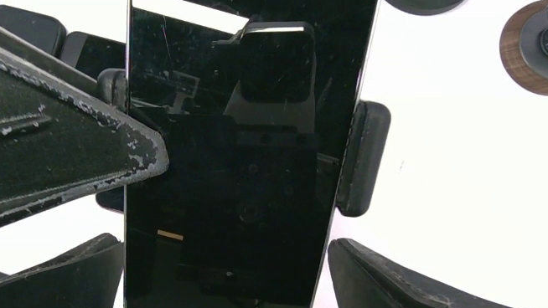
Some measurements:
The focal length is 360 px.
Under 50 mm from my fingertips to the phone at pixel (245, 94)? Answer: no
